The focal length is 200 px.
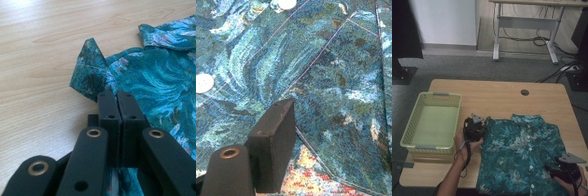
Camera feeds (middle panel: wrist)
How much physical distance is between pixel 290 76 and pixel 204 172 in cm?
12.1

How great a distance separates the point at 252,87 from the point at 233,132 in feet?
0.177

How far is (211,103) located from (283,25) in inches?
5.04

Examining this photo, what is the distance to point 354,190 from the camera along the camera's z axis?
0.529 feet

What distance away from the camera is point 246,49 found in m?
0.264

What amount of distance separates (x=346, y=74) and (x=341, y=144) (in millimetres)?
81

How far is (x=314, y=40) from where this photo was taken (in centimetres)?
25.0

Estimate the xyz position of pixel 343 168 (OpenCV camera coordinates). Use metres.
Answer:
(0.044, 0.062, 0.172)

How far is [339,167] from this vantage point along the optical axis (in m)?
0.174

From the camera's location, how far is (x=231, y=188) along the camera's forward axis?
0.059 meters

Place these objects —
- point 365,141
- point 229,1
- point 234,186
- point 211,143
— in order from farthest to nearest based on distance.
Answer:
point 229,1, point 211,143, point 365,141, point 234,186

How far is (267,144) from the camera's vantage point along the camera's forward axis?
0.252ft

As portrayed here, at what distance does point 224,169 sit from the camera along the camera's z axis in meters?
0.067

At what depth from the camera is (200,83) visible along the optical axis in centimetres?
24.8

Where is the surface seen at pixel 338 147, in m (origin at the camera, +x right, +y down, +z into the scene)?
(0.041, 0.046, 0.183)

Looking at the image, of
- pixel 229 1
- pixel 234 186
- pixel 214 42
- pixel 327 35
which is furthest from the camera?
pixel 229 1

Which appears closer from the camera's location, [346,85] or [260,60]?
[346,85]

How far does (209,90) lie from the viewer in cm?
24.1

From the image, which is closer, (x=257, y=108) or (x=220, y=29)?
(x=257, y=108)

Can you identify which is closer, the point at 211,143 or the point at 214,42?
the point at 211,143

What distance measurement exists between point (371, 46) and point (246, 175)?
21.7 centimetres

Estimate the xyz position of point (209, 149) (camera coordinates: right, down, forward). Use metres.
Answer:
(-0.076, 0.048, 0.202)
